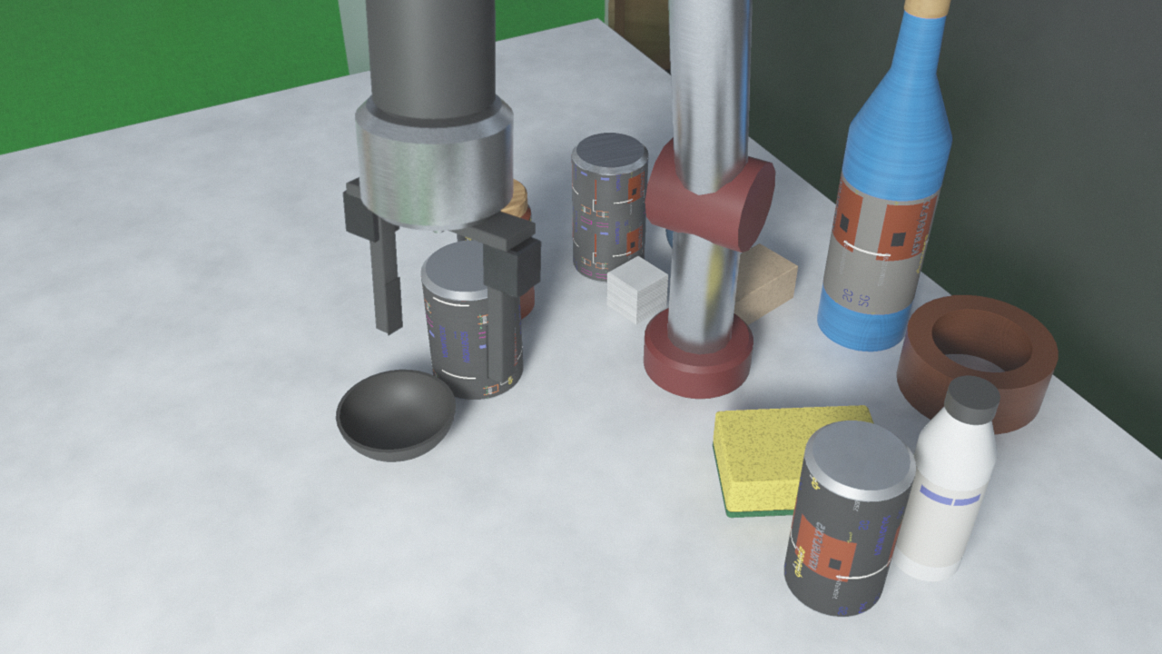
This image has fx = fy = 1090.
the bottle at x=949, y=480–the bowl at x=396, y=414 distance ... 16.3 inches
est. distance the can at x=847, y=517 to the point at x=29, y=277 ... 30.2 inches
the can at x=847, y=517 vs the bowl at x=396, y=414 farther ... the bowl
